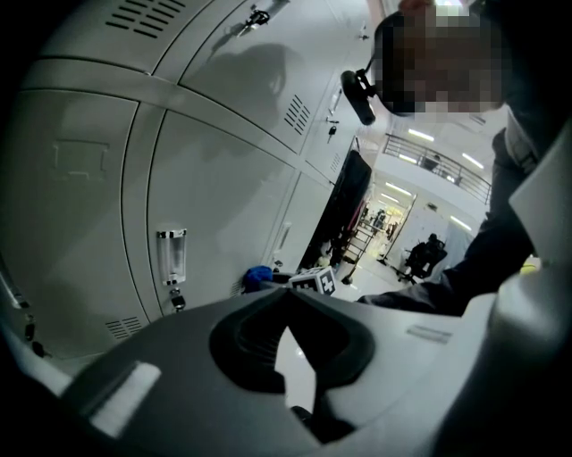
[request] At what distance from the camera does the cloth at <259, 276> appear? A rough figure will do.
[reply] 35 cm
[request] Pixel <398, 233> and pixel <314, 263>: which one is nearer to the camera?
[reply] pixel <314, 263>
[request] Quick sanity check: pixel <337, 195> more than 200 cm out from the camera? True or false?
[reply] false
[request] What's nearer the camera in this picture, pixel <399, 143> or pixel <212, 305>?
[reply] pixel <212, 305>
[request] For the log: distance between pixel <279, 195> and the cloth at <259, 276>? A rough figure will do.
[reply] 22 cm
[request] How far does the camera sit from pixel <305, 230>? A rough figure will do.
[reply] 53 cm
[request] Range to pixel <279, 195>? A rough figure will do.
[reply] 30 cm
